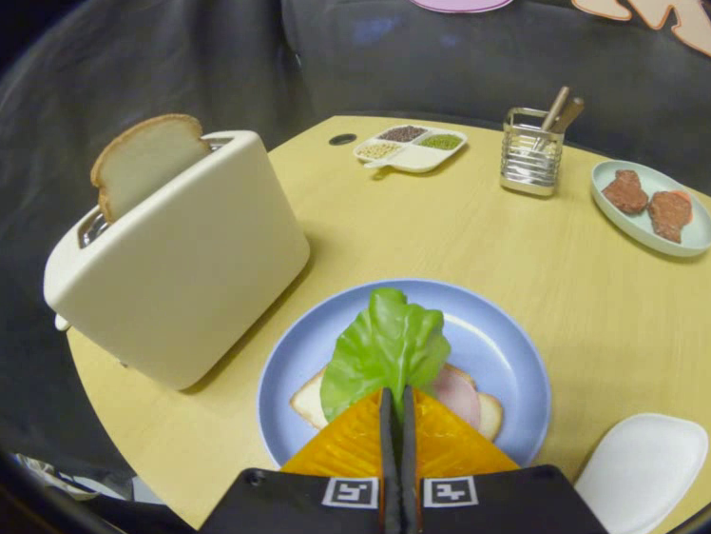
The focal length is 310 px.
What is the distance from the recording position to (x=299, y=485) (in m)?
0.062

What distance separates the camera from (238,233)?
240mm

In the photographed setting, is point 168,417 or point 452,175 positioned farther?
point 452,175

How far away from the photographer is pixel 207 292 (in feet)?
0.769

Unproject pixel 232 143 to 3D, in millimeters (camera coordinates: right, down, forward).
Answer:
(-99, -109, 213)

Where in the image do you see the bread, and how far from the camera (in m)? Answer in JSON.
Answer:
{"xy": [311, 401], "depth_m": 0.198}

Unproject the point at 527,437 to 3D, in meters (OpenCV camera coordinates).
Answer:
(0.106, 0.128, 0.150)

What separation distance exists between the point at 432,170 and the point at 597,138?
0.381 metres

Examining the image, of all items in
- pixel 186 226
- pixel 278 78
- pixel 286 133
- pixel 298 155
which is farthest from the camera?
pixel 286 133

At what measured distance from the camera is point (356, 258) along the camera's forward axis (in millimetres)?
337

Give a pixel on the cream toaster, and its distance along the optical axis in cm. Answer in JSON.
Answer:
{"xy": [181, 272], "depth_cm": 20.9}

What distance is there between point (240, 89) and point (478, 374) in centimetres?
88.7

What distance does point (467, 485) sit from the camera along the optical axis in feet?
0.185

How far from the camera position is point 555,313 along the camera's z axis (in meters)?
0.237

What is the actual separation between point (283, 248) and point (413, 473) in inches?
9.88

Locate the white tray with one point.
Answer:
(642, 472)

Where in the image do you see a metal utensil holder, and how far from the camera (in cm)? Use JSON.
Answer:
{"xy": [530, 158], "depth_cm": 32.0}

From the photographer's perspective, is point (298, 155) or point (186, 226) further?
point (298, 155)

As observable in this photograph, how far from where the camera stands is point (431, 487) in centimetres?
5.8

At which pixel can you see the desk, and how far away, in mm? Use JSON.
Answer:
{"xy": [594, 301], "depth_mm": 231}

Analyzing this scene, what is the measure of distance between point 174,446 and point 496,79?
32.85 inches

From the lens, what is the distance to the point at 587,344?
0.206 metres

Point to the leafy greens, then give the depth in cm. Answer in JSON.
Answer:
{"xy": [385, 348], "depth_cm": 14.7}
